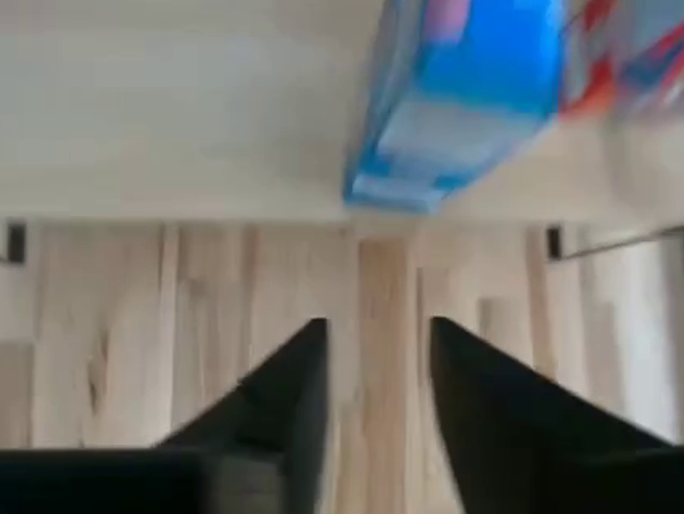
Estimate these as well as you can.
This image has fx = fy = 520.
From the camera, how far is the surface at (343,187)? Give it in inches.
around 9.5 inches
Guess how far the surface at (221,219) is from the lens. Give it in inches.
around 9.2 inches
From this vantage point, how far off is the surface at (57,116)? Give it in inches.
around 9.0 inches
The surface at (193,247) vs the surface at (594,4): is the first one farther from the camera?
yep
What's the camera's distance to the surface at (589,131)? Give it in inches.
around 10.4 inches
